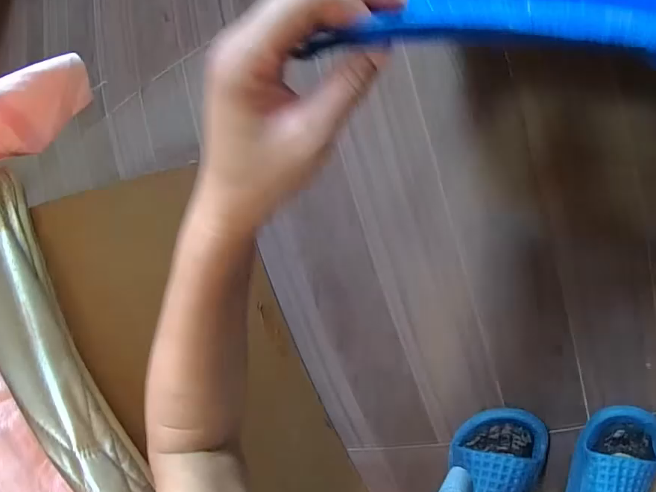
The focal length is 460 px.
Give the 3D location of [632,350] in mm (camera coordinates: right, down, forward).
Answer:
(328, 118, 411)

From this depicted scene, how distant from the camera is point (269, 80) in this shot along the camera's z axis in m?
0.176

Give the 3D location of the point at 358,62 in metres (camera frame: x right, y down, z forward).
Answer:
(0.009, -0.079, 0.190)

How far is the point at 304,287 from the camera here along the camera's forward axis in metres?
0.576

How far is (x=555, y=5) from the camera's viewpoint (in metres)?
0.185

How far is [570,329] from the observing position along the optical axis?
43.9 centimetres

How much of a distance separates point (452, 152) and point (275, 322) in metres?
0.298

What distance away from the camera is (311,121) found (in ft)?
0.609

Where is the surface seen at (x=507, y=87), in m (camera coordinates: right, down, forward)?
(0.172, -0.164, 0.417)

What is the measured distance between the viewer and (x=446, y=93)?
0.439 meters

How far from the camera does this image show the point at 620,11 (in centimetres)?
17.2

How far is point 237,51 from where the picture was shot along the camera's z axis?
17.3 centimetres

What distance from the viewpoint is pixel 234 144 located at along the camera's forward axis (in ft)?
0.628
